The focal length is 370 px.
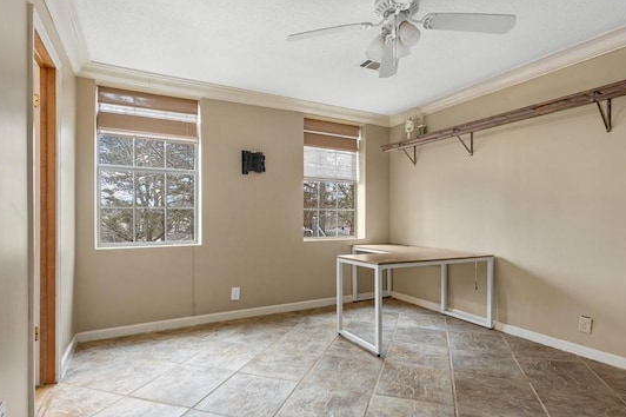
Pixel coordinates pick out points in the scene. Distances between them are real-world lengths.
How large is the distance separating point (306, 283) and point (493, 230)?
2102mm

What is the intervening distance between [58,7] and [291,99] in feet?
7.54

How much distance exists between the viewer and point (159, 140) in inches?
144

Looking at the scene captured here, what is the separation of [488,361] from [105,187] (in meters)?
3.56

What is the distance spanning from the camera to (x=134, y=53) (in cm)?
303

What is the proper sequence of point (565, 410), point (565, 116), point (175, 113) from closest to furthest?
point (565, 410)
point (565, 116)
point (175, 113)

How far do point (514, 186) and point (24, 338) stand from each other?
3678 millimetres

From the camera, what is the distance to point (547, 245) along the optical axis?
121 inches

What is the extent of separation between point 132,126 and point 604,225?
403cm

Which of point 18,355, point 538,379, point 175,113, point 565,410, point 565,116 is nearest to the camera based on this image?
point 18,355

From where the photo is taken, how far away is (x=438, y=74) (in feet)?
11.2

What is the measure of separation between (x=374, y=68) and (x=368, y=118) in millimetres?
1515

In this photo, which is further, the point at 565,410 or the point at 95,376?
the point at 95,376

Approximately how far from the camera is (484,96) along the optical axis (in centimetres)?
368

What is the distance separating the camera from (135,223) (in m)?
3.55

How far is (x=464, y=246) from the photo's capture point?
3.86m

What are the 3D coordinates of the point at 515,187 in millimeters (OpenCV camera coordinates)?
(1866, -188, 3350)

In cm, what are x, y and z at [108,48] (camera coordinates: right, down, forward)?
(-159, -124, 296)

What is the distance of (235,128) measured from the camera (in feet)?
12.9

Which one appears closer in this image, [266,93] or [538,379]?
[538,379]

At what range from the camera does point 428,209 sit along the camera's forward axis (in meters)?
4.32

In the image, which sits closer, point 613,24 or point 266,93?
point 613,24

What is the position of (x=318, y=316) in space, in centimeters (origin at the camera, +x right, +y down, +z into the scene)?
(6, 117, 399)
